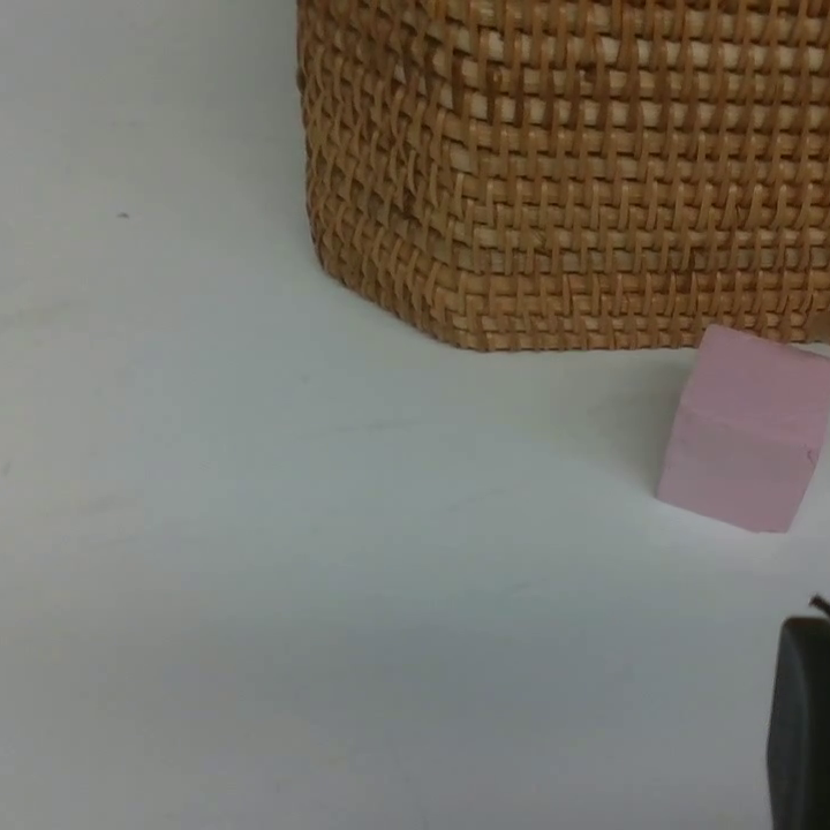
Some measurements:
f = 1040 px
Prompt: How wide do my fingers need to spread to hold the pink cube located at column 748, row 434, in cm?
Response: Around 3.4 centimetres

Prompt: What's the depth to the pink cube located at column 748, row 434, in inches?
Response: Around 9.6 inches

